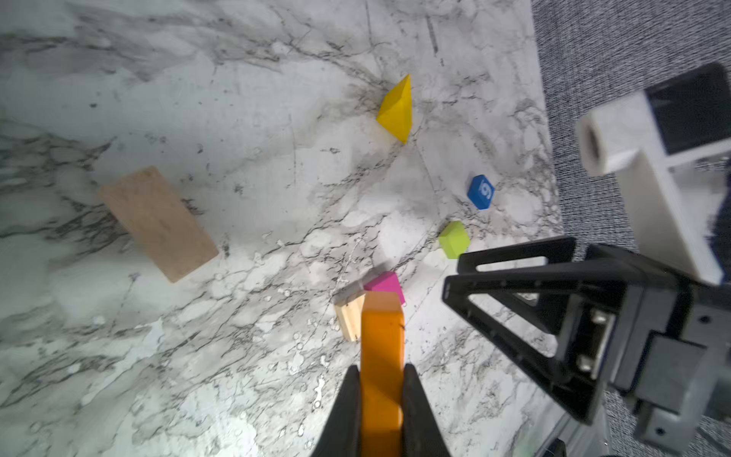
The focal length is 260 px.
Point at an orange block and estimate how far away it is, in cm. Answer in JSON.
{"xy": [382, 319], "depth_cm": 8.3}
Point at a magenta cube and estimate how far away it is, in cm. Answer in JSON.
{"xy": [384, 283], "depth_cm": 22.9}
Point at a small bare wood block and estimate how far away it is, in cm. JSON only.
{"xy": [141, 198], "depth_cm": 14.4}
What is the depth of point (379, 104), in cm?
25.9
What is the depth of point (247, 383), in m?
0.178
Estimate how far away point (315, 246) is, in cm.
21.2
